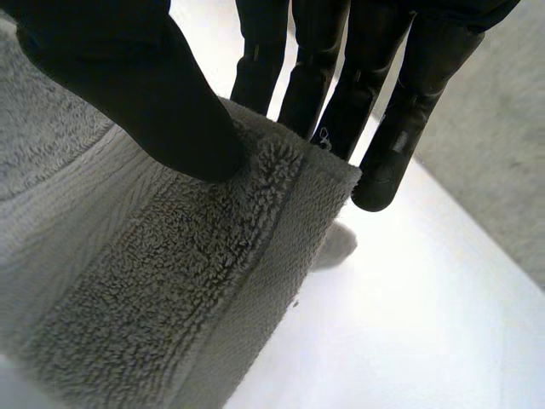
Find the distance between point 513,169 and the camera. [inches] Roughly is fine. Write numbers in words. Twenty-one inches
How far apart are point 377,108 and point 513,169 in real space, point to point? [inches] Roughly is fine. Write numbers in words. Ten inches
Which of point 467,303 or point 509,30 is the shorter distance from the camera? Point 467,303
